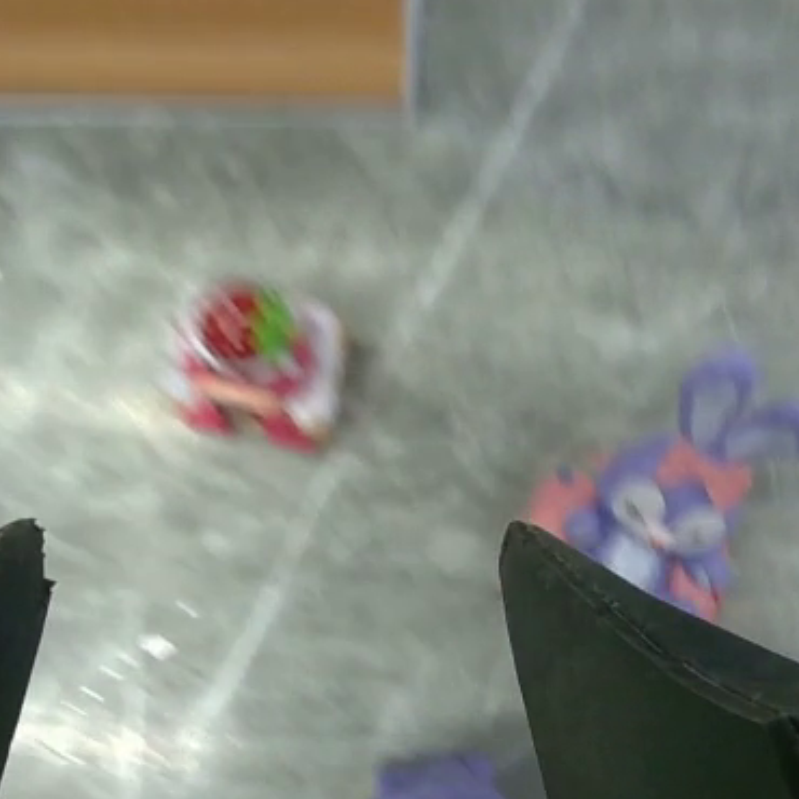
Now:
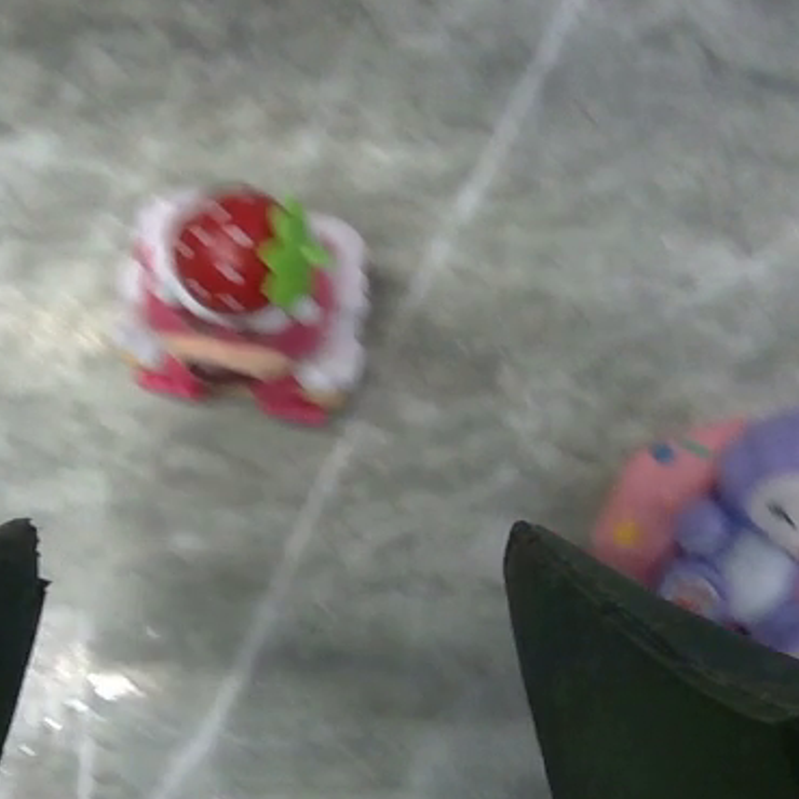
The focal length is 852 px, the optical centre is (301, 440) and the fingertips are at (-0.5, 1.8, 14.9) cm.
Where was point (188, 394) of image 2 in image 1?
[220, 431]
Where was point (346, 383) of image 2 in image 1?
[327, 421]
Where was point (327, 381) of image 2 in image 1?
[312, 419]
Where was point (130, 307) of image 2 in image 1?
[178, 368]
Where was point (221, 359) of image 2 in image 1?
[236, 403]
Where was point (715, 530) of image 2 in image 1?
[592, 527]
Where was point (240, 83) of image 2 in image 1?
[262, 210]
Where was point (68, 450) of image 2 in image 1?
[132, 471]
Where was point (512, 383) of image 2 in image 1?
[459, 425]
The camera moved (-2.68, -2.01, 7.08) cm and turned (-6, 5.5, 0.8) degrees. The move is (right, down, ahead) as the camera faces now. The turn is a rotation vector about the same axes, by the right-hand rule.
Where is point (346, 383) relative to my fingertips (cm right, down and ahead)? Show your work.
Same point in image 1: (327, 421)
Lens distortion: small
With the camera's turn undone = (327, 421) rotated by (6, -5.5, -0.8) degrees = (244, 331)
Parallax in x = 244 - 346 = -102 px
Pixels from centre = 244 - 301 = -57 px
Depth = (focal length * move right - pixels from centre * move ahead) / parallax = (852 * (-2.68) - (-57) * 7.08) / (-102) = (-2283.36 - (-403.56)) / (-102) = -1879.8 / (-102) = 18.4 cm
Right of the camera = (x - centre x) * depth / focal length = (346 - 301) * 18.4 / 852 = 1.0 cm
Down from the camera = (y - centre y) * depth / focal length = (383 - 440) * 18.4 / 852 = -1.2 cm
Offset = (right, down, depth) - fingertips = (1.0, -1.2, 18.4) - (-0.5, 1.8, 14.9) = (1.5, -3.0, 3.5) cm
Between the fingers? no
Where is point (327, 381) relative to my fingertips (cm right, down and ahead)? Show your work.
Same point in image 1: (312, 419)
Lens distortion: small
With the camera's turn undone = (312, 419) rotated by (6, -5.5, -0.8) degrees = (229, 329)
Parallax in x = 229 - 327 = -98 px
Pixels from centre = 229 - 301 = -72 px
Depth = (focal length * move right - pixels from centre * move ahead) / parallax = (852 * (-2.68) - (-72) * 7.08) / (-98) = (-2283.36 - (-509.76)) / (-98) = -1773.6 / (-98) = 18.1 cm
Right of the camera = (x - centre x) * depth / focal length = (327 - 301) * 18.1 / 852 = 0.6 cm
Down from the camera = (y - centre y) * depth / focal length = (381 - 440) * 18.1 / 852 = -1.3 cm
Offset = (right, down, depth) - fingertips = (0.6, -1.3, 18.1) - (-0.5, 1.8, 14.9) = (1.1, -3.1, 3.2) cm
Between the fingers? no
